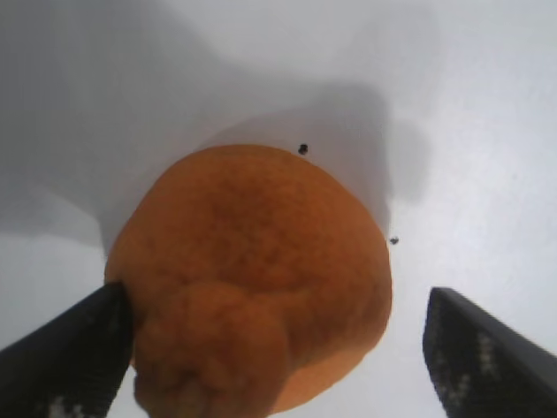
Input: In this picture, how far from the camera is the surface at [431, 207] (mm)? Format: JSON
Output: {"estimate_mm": 154}
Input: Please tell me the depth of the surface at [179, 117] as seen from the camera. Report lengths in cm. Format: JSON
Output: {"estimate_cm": 14.6}
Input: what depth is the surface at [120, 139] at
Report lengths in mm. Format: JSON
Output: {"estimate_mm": 149}
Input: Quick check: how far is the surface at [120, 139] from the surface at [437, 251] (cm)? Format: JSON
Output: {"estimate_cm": 11.4}
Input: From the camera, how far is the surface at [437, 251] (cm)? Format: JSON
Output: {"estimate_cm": 15.9}
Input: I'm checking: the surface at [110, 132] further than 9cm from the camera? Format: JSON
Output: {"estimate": true}
